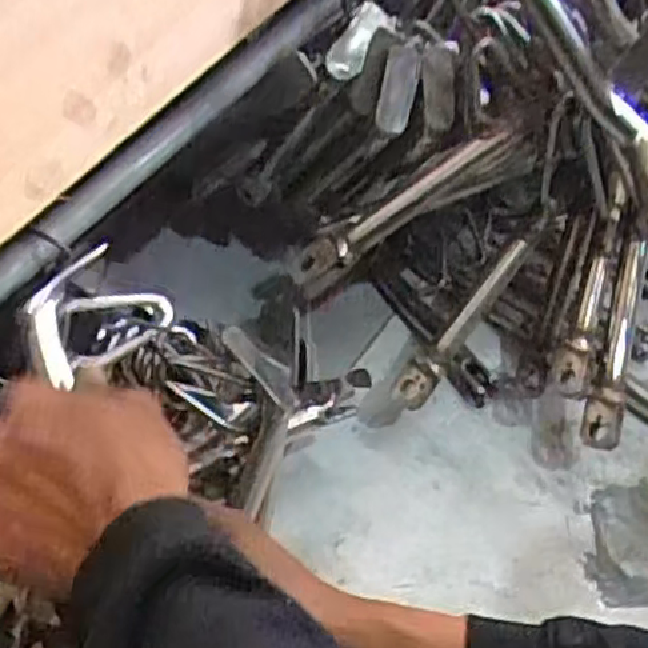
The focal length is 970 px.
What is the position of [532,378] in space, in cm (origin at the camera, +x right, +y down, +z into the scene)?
(17.2, 4.5, 79.0)

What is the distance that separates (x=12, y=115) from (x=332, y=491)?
1.356ft

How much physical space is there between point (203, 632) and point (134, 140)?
0.311 m

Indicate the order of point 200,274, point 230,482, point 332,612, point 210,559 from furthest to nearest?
point 200,274
point 230,482
point 332,612
point 210,559

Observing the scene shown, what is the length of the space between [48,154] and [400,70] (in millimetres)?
266

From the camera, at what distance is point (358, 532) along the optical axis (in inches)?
29.74

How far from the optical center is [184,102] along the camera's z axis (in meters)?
0.592

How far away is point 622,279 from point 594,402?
0.342 feet

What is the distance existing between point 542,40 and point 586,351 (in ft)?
0.751

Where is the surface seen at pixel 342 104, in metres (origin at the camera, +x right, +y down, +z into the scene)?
(0.013, -0.155, 0.686)

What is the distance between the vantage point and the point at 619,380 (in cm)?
73.5

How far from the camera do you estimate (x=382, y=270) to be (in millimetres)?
915

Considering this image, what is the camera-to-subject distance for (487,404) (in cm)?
80.5

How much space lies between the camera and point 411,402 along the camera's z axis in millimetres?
755

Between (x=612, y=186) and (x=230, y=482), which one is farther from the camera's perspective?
(x=612, y=186)

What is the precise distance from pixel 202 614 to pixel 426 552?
43.0 centimetres

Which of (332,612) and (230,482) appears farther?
(230,482)

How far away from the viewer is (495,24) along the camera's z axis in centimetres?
69.4

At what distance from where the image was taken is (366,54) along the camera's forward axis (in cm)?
66.2

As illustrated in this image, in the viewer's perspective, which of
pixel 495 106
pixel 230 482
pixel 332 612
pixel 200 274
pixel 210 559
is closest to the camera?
pixel 210 559

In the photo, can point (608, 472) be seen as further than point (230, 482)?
Yes

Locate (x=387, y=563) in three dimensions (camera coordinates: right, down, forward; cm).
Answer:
(4.9, 18.5, 74.3)

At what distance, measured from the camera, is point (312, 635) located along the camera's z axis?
355mm
